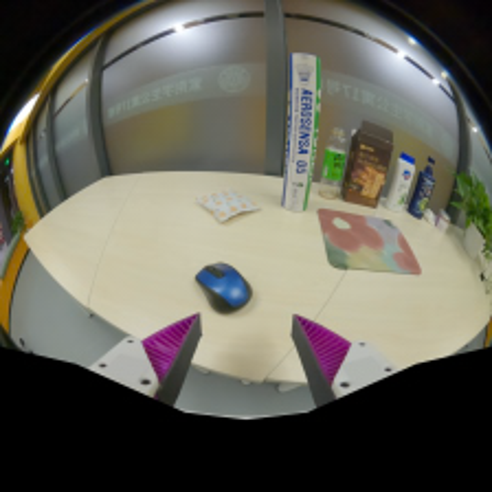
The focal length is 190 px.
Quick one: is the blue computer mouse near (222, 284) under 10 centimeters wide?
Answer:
Yes.
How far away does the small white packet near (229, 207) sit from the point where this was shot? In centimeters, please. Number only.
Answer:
41.9
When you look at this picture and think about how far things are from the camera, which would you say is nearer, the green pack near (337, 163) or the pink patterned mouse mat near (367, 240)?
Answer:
pink patterned mouse mat
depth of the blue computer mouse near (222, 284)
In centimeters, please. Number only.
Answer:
25.0
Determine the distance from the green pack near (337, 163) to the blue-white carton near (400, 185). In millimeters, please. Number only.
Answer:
238
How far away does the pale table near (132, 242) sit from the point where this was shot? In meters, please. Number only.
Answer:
0.366
